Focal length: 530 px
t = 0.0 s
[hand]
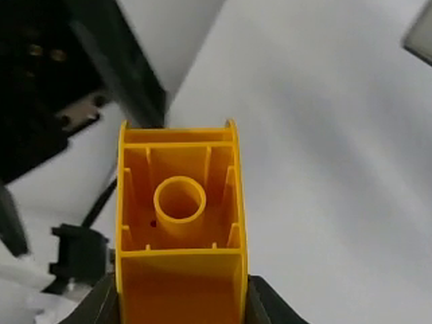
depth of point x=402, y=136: 427 mm.
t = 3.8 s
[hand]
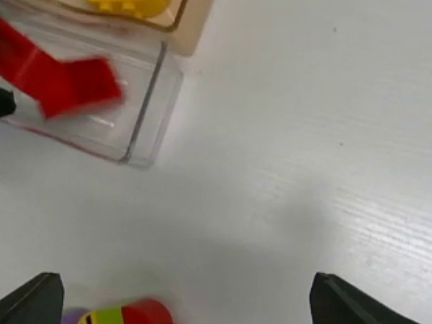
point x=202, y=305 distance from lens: 364 mm.
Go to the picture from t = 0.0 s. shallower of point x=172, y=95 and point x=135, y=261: Point x=135, y=261.
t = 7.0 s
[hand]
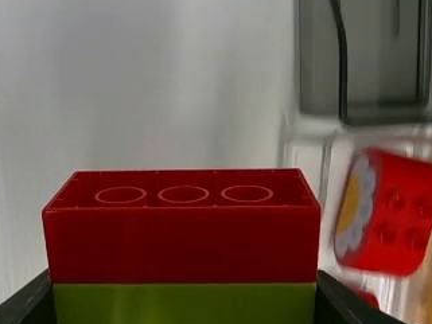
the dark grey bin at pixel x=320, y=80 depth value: 282 mm.
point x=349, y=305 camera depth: 112 mm.
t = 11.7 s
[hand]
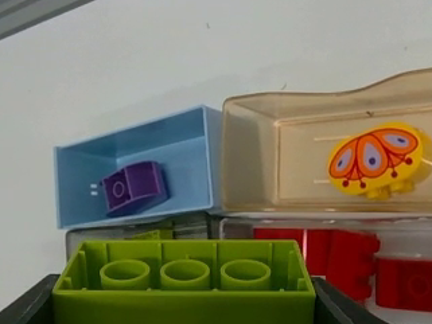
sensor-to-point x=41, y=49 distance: 620 mm.
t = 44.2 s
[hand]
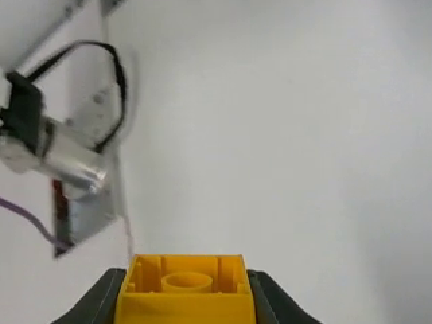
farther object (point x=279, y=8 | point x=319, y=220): Point x=279, y=8.
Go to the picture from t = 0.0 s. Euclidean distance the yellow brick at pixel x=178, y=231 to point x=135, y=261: 16 mm.
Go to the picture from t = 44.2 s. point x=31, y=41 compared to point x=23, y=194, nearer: Point x=23, y=194.
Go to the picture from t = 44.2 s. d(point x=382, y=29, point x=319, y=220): 173 mm.
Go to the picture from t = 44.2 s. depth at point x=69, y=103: 761 mm.
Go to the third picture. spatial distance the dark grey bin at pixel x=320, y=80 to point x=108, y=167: 119 mm.
